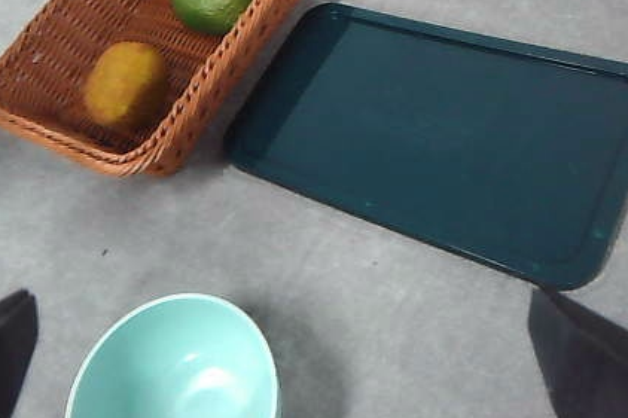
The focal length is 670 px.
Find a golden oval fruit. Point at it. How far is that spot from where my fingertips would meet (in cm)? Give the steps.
Where the fingertips would meet: pixel (288, 309), depth ≈ 12.3 cm
Golden oval fruit: pixel (124, 84), depth ≈ 49.8 cm
Ahead = object depth - fingertip depth = 49.8 - 12.3 = 37.5 cm
Right of the fingertips ≈ -11.9 cm
Down from the fingertips ≈ -7.7 cm
Distance = sqrt(ahead^2 + right^2 + down^2) = sqrt(37.5^2 + (-11.9)^2 + (-7.7)^2) = 40.1 cm
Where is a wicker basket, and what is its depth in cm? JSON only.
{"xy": [48, 100], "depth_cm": 56.0}
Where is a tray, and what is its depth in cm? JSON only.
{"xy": [450, 140], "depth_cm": 44.7}
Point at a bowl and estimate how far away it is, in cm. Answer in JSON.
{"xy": [176, 406], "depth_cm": 39.9}
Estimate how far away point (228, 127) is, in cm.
51.4
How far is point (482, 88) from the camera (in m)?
0.462
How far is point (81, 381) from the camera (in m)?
0.369
